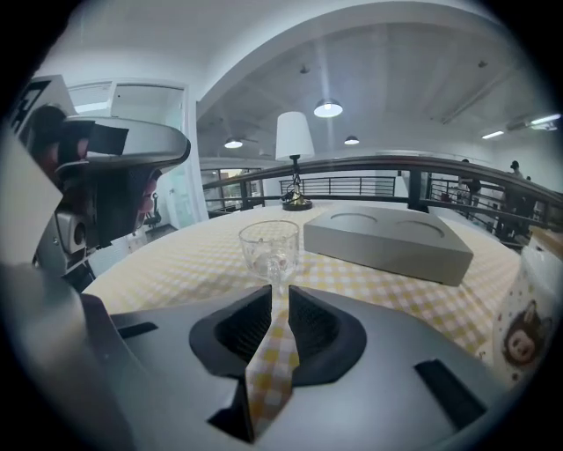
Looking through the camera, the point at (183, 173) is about 129.1 centimetres away.
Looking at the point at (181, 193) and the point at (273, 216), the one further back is the point at (181, 193).
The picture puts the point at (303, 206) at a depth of 51.2 centimetres.
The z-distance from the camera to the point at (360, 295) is 11.9 centimetres.
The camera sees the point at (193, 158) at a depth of 132.6 centimetres.
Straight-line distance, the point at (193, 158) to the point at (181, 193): 45.6 centimetres.
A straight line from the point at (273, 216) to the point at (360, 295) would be 38.6 centimetres long.
